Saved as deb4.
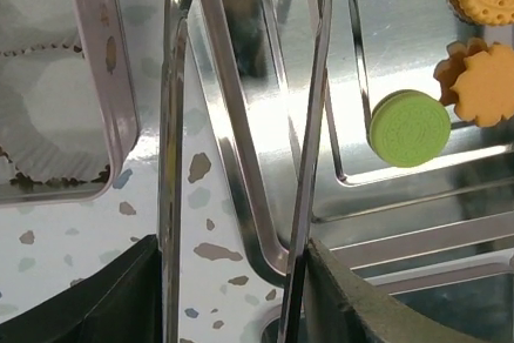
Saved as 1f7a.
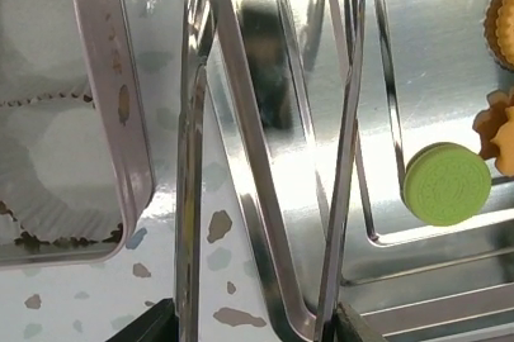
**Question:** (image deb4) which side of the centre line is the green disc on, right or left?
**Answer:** right

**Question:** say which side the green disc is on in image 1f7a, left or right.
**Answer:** right

